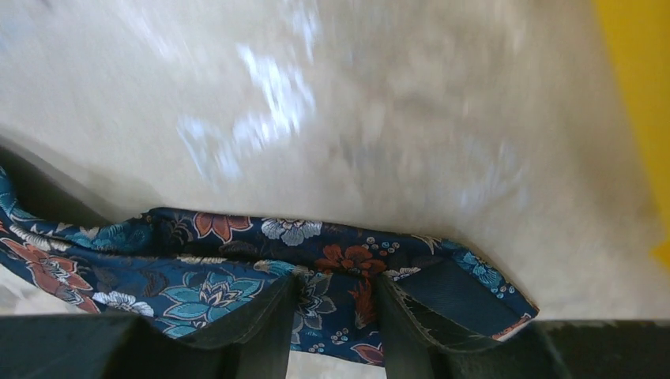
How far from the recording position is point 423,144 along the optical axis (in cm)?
12.3

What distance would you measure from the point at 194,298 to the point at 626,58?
17.7cm

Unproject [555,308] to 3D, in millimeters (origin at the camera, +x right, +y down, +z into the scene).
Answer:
(93, 50, 148)

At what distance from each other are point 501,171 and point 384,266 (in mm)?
57

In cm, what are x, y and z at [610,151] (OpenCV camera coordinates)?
(9.2, -1.4, 11.6)

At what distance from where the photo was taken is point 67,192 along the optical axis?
0.151 m

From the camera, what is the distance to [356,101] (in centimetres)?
11.9

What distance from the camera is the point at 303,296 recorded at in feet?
0.469

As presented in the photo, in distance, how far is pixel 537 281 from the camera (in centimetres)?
14.3

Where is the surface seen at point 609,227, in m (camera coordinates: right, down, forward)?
(0.102, 0.013, 0.128)

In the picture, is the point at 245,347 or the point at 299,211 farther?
the point at 299,211

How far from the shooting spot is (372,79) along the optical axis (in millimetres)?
115

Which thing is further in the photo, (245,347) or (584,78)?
(584,78)

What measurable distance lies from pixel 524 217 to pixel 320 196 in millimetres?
79

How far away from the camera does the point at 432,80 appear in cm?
11.3

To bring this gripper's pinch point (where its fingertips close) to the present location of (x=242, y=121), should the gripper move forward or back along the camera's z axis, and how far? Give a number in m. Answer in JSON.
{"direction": "back", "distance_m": 0.019}

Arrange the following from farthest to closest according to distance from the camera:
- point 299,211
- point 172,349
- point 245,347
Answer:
point 299,211 → point 245,347 → point 172,349

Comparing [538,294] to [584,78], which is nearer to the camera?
[584,78]

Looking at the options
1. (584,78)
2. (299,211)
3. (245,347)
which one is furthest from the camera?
(299,211)

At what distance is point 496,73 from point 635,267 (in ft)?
0.324

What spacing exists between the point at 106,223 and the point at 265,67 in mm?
107

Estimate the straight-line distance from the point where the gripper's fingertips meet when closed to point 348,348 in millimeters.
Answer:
34

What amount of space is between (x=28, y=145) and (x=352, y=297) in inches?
5.91

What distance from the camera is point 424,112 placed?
0.118 m

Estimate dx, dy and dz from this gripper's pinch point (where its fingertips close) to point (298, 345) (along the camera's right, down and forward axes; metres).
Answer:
(-0.017, 0.033, 0.010)

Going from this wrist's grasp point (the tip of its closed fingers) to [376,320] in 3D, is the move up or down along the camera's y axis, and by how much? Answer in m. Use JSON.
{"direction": "down", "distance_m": 0.018}

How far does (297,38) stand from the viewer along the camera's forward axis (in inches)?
4.39
